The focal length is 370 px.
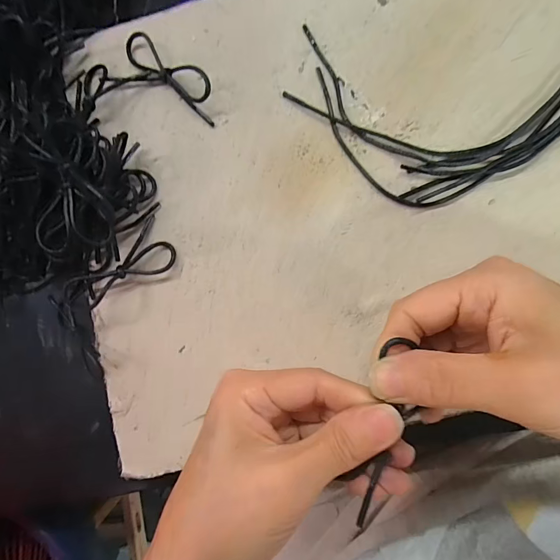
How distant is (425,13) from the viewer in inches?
9.04

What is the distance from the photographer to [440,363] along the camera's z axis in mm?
143

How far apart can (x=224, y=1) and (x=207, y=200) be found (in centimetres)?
13.3

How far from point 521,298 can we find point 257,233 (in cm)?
14.7

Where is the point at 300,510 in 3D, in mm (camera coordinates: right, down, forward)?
(8, 88, 140)

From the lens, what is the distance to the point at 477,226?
0.720 feet

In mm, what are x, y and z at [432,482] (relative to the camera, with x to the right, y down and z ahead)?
(127, 170, 309)

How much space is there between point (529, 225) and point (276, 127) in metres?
0.163

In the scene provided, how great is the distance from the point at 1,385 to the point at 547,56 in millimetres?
430

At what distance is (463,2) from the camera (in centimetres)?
22.8

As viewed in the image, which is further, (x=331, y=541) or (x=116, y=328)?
(x=331, y=541)

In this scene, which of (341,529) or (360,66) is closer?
(360,66)

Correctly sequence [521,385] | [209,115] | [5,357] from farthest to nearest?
[5,357]
[209,115]
[521,385]

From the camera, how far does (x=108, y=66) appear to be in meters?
0.254

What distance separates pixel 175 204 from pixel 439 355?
182mm

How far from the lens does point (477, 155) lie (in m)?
0.217

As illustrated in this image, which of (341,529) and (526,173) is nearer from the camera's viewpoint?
(526,173)

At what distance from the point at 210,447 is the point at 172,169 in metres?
0.175

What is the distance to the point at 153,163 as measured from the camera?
0.246 m

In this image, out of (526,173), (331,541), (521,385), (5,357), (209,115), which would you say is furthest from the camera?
(331,541)

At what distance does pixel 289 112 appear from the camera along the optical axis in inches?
9.33

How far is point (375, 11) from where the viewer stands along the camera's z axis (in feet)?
0.769

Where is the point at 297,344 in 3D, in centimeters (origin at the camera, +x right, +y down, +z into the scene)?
(1.1, 4.0, 22.8)
